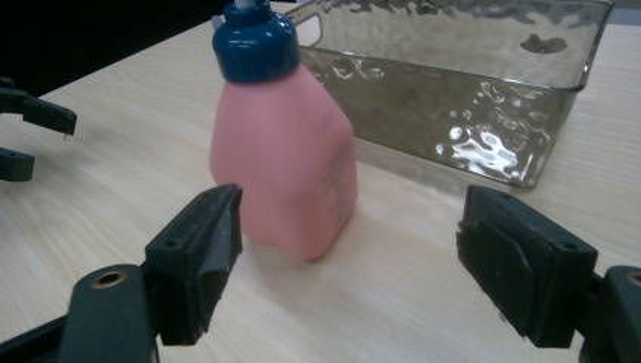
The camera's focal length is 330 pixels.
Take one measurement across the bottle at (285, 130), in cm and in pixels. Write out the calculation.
True size ≈ 7.4 cm
Edges: (213, 130), (353, 130)
Size in the image = 353 − 213 = 140 px
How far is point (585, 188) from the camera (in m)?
0.222
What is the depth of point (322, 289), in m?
0.190
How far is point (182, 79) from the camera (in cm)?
43.6
